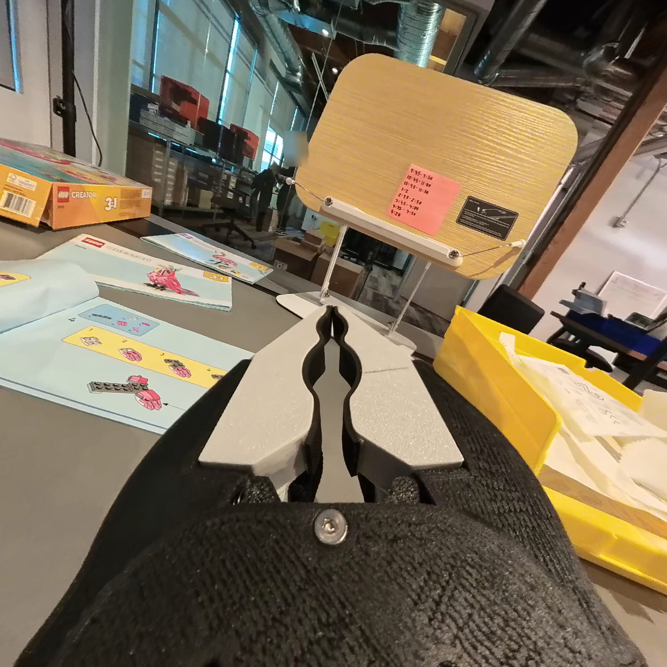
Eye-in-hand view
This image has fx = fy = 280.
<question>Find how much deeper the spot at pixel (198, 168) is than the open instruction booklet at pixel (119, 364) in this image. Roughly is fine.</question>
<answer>~357 centimeters</answer>
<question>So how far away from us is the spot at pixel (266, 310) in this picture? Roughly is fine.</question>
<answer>~40 centimeters</answer>
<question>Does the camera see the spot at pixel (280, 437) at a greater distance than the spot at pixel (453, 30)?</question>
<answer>No</answer>
